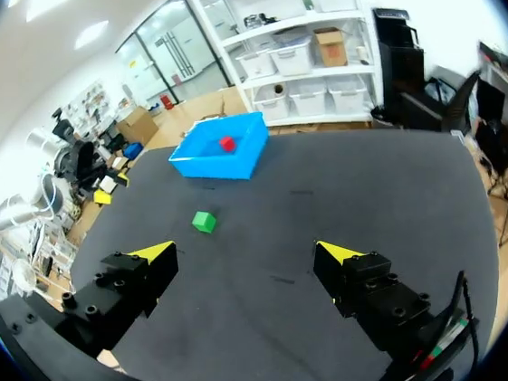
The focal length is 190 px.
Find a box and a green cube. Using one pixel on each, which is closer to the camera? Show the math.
Box: pixel (216, 163), depth ~ 40.7 cm
Green cube: pixel (205, 222), depth ~ 34.3 cm
Compare the depths: 34.3 < 40.7
Answer: green cube
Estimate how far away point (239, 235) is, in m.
0.330
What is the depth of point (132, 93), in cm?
370.6
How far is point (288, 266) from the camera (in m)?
0.260
